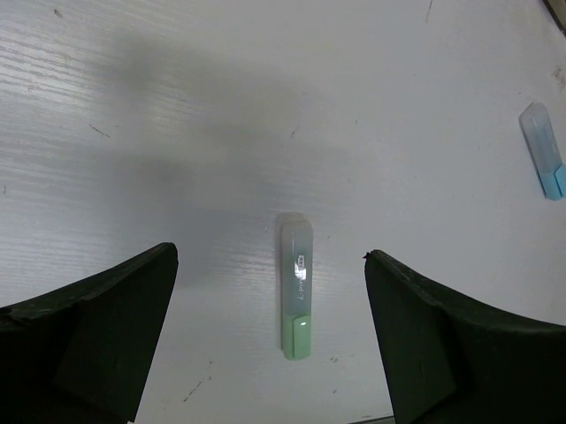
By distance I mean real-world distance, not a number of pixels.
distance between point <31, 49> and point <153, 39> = 0.06 m
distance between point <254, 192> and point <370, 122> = 0.10 m
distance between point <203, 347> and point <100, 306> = 0.18 m
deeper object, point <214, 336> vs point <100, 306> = point <214, 336>
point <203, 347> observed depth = 0.26 m
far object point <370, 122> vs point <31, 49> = point <370, 122>
